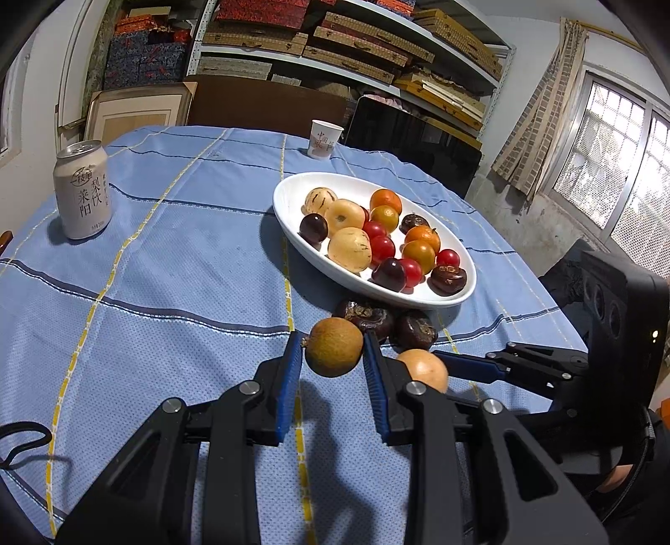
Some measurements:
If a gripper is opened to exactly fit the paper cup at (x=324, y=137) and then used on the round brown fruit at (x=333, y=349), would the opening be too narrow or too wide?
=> too wide
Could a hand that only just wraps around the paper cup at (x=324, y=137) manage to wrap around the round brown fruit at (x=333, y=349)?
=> yes
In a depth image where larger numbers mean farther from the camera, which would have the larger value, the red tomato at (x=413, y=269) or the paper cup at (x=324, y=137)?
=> the paper cup
